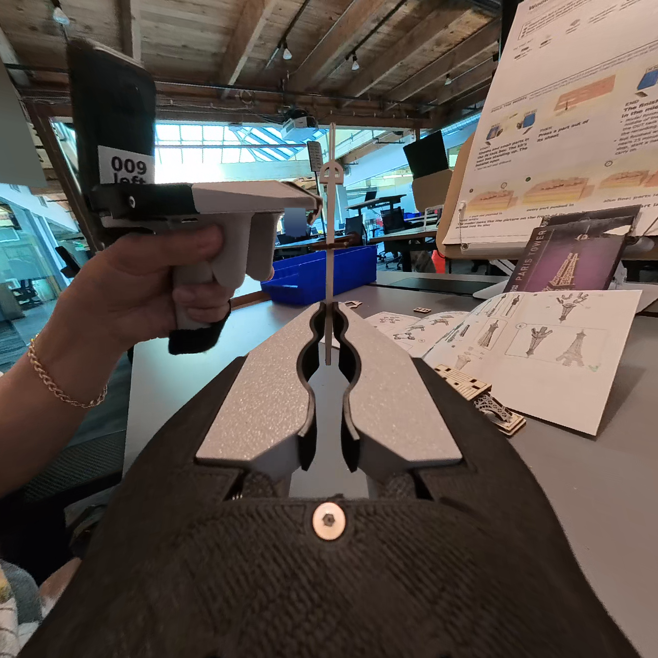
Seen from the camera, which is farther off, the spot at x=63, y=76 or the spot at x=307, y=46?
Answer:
the spot at x=307, y=46
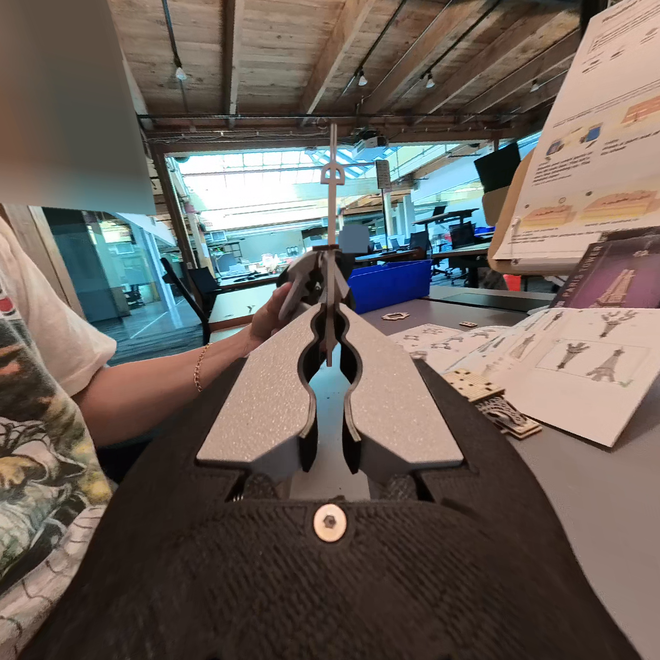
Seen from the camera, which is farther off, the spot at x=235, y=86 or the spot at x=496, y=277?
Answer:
the spot at x=235, y=86
